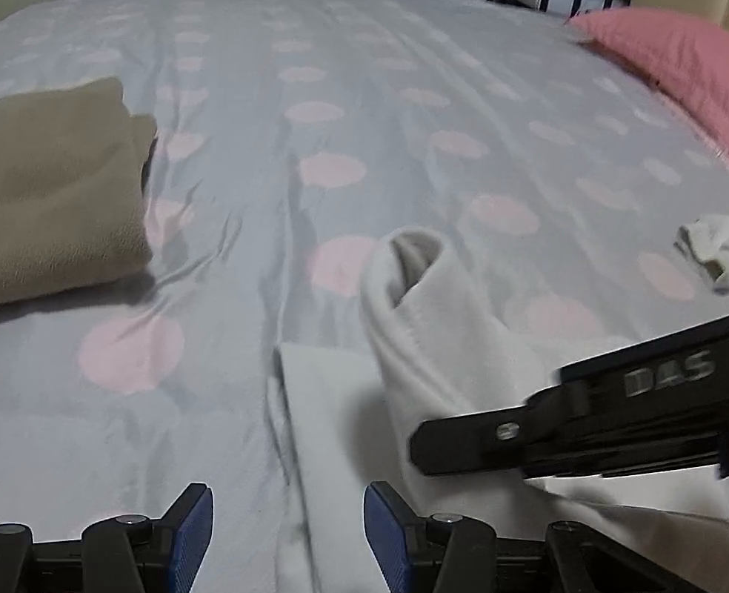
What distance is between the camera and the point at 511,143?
686 mm

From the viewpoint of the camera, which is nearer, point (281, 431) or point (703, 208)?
point (281, 431)

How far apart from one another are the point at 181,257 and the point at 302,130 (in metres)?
0.268

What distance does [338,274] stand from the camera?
42.6cm

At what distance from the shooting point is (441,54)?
94.3 centimetres

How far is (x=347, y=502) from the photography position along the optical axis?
0.913 feet

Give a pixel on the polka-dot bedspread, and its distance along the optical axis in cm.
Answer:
(288, 114), 64.7 cm

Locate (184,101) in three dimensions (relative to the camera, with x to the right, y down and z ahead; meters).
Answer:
(-0.224, -0.256, 0.653)

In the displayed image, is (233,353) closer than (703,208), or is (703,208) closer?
(233,353)

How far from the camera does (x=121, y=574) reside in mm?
69

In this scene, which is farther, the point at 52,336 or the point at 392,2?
the point at 392,2

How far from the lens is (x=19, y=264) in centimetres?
32.5

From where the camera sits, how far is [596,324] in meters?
0.436

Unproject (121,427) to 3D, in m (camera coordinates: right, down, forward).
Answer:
(-0.143, 0.076, 0.297)

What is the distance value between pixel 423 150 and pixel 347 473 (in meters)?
0.431

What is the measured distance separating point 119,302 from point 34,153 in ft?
0.524

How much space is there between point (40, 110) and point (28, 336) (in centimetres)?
24.4

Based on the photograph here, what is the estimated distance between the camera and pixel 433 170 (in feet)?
1.929
